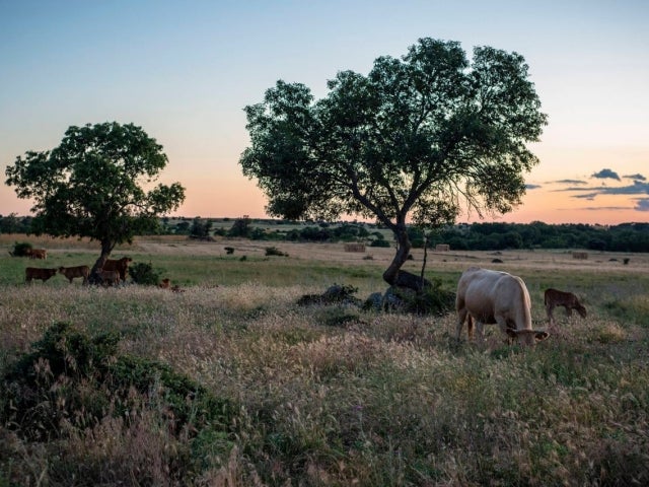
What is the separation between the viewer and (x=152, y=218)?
1120 inches

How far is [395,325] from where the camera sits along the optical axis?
12.9 meters

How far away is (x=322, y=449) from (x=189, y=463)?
130 centimetres

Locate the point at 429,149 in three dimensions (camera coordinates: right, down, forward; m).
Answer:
(3.87, -3.46, 20.45)

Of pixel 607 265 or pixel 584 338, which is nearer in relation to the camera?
pixel 584 338

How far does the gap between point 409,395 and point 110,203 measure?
2395 cm

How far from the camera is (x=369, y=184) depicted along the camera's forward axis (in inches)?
896

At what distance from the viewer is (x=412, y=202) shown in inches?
888

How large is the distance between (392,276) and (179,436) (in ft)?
55.9

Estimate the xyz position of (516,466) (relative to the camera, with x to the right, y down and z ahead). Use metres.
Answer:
(1.71, 1.98, 4.94)

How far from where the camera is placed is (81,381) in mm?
6850

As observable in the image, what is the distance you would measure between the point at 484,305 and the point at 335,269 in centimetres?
3591

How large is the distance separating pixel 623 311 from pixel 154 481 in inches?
819

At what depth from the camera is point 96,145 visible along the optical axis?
89.9 ft

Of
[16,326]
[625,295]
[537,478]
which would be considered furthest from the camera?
[625,295]

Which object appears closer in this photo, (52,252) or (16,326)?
(16,326)

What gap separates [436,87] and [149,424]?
19056 millimetres

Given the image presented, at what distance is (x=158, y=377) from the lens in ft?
21.2

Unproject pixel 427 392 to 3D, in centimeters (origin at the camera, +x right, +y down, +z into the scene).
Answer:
(120, 174, 648)

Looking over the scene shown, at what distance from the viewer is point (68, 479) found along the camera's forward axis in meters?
4.87

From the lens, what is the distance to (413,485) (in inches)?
187

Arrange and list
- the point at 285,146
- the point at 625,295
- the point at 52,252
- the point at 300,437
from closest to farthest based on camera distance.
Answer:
the point at 300,437
the point at 285,146
the point at 625,295
the point at 52,252

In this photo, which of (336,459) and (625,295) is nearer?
(336,459)
